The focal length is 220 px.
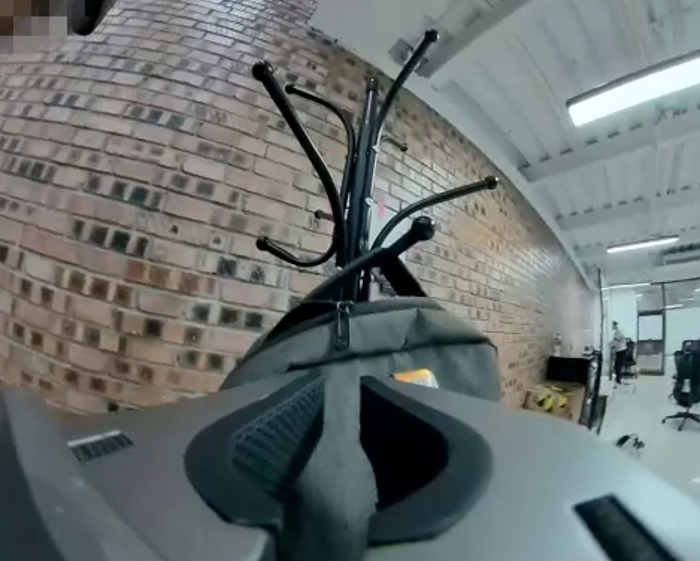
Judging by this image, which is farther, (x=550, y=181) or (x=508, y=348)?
(x=550, y=181)

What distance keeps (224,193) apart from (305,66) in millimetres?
637

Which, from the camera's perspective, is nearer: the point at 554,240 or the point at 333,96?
the point at 333,96

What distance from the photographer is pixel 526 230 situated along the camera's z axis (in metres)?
1.520

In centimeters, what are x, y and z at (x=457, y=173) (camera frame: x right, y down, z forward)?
(57.8, -56.3, 106.1)

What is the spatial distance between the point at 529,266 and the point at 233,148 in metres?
1.988

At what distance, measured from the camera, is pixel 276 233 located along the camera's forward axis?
1.953ft

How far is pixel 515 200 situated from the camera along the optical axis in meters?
1.463

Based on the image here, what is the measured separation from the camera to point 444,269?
3.066ft

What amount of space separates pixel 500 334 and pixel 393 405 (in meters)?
1.429

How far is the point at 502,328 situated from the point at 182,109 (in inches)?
69.47

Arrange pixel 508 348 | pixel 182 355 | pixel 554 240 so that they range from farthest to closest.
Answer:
pixel 554 240, pixel 508 348, pixel 182 355

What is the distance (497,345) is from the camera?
1157mm

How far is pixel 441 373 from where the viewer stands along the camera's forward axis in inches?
6.84

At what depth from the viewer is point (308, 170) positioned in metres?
0.649

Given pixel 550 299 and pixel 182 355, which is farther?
pixel 550 299

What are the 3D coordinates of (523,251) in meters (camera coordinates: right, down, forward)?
(1.293, -0.199, 1.437)

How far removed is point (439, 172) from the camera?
3.212 ft

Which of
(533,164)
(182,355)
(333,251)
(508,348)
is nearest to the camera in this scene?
(333,251)

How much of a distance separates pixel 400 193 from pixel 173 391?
97.1cm

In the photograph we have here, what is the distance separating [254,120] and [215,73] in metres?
0.238

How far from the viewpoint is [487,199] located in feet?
3.947

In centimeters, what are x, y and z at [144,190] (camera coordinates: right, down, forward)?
(-52.2, -22.0, 42.0)
